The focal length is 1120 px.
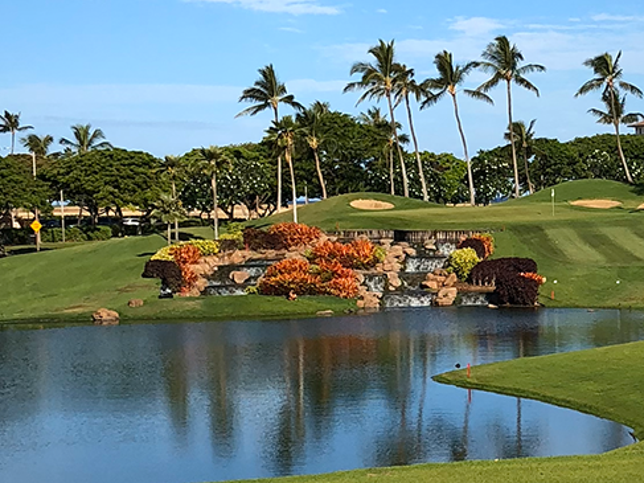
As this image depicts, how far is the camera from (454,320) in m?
55.9

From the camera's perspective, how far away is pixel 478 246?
70.0m

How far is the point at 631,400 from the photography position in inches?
1216

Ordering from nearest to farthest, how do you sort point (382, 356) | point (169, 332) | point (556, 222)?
1. point (382, 356)
2. point (169, 332)
3. point (556, 222)

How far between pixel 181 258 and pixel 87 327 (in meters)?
12.0

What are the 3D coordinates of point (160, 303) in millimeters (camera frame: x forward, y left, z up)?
(61931, 8934, -3443)

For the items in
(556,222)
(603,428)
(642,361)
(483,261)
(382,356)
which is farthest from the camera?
(556,222)

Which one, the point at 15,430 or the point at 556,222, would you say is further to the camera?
the point at 556,222

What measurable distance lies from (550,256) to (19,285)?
33449mm

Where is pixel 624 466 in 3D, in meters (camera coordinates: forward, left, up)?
(16.48, -4.46, -3.31)

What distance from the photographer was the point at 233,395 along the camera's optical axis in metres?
36.4

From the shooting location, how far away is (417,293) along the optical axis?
6533 centimetres

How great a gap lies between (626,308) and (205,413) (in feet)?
105

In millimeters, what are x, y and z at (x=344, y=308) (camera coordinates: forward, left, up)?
(61176, -1229, -3690)

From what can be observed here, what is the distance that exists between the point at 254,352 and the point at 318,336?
208 inches

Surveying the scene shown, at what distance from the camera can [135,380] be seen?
131ft

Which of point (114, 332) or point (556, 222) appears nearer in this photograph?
point (114, 332)

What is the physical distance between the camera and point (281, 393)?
36.2 meters

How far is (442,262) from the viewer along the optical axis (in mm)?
69754

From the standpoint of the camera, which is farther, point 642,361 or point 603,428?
point 642,361

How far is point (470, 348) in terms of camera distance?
45708mm

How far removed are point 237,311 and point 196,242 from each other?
12560 mm

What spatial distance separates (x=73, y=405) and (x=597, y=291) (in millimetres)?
36756
